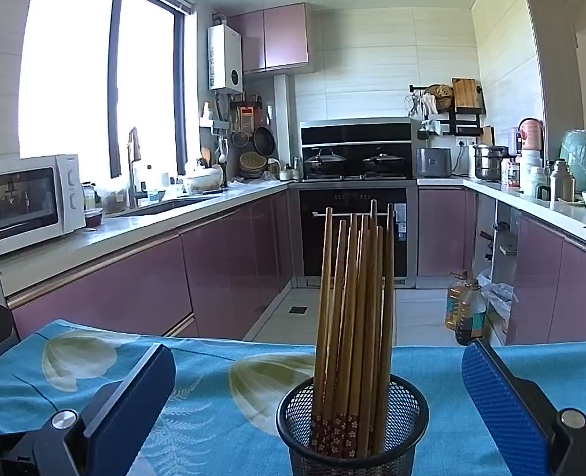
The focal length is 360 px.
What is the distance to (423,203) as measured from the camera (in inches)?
89.95

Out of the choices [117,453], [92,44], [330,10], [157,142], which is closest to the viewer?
[117,453]

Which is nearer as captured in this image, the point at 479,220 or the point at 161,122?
the point at 479,220

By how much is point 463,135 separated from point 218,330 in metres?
2.363

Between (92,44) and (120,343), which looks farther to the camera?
(92,44)

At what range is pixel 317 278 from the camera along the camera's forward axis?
103.06 inches

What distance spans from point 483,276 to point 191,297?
153.8cm

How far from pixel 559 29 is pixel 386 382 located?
80.90 inches

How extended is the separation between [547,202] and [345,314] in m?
1.188

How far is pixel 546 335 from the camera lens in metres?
0.891

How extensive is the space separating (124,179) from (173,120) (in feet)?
3.137

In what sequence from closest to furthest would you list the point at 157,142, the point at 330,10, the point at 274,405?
the point at 274,405
the point at 157,142
the point at 330,10

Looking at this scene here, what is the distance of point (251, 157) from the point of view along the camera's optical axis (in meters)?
2.877

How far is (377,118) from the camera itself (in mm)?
2661

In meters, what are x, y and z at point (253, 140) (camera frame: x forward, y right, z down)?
(2.915, -0.337, -0.818)

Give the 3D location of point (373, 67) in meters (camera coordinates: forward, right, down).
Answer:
(2.670, 0.655, -1.423)

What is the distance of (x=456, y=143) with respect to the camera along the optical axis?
2.606 m

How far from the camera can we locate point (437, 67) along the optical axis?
8.303 ft

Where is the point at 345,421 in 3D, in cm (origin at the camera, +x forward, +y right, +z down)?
(20.2, 3.2, 11.6)

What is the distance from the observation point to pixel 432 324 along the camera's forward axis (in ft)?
6.261

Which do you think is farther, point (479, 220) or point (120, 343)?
point (479, 220)

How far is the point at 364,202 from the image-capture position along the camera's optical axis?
94.52 inches

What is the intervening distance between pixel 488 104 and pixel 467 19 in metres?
0.825
